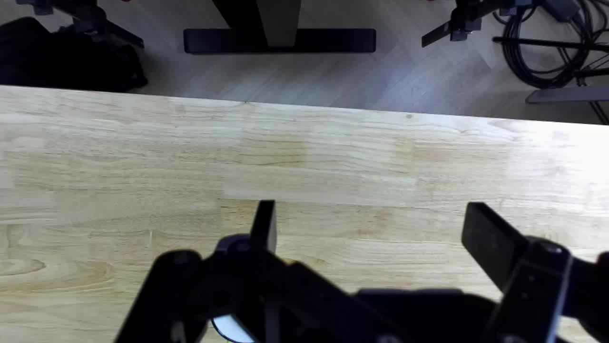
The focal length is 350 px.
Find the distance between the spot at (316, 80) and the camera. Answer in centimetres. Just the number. 119.3
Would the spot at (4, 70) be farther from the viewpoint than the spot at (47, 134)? Yes.
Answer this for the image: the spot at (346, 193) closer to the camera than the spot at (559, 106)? Yes.
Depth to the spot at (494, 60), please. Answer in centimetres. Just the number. 123.2
